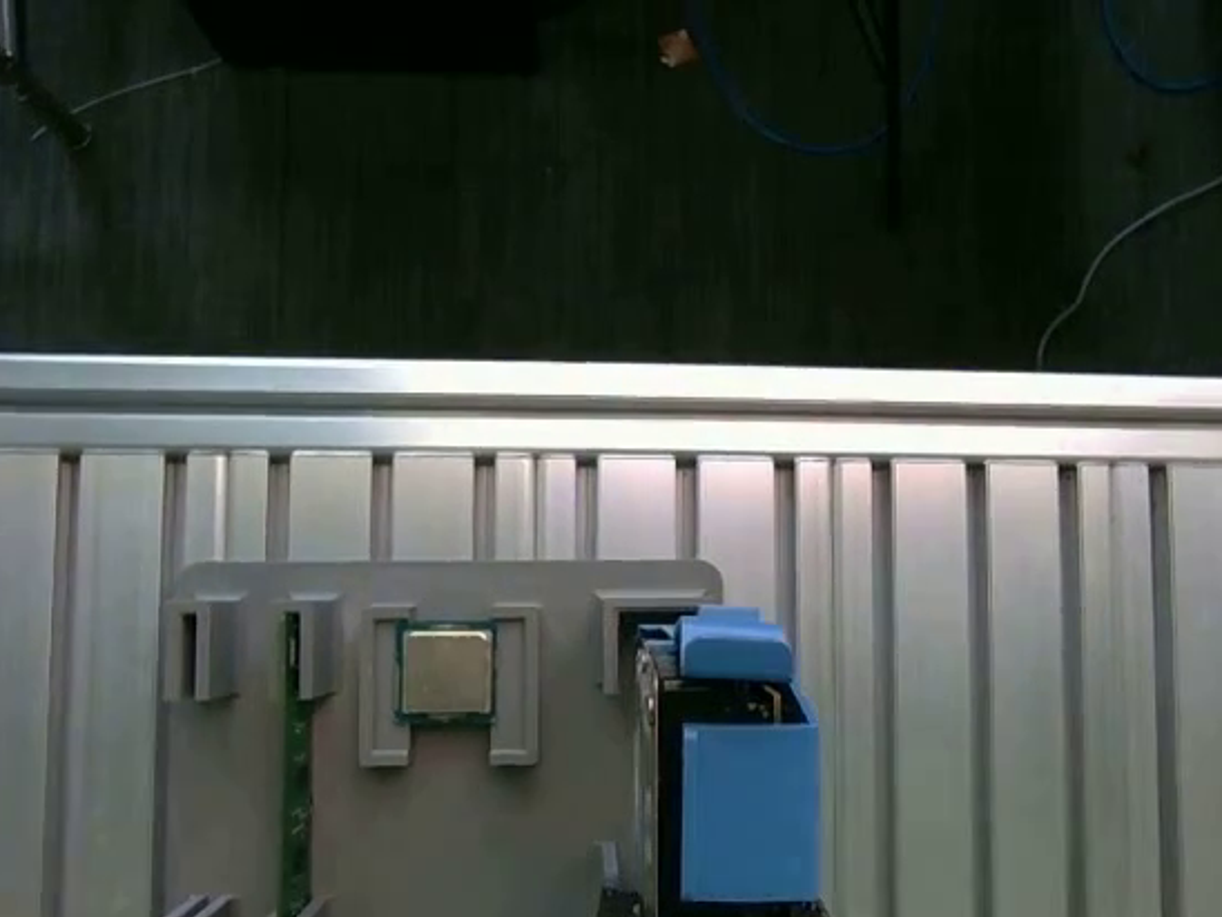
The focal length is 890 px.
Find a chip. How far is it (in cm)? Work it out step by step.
Position in the image: (447, 672)
Opposite edges: (447, 625), (447, 717)
Size in pixels = 717 - 625 = 92 px
Real size ~ 3.3 cm
Depth = focal length * real size / size in pixels = 890 * 3.3 / 92 = 31.9 cm
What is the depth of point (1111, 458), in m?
0.366
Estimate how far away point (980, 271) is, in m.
1.209
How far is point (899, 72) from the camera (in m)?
1.174
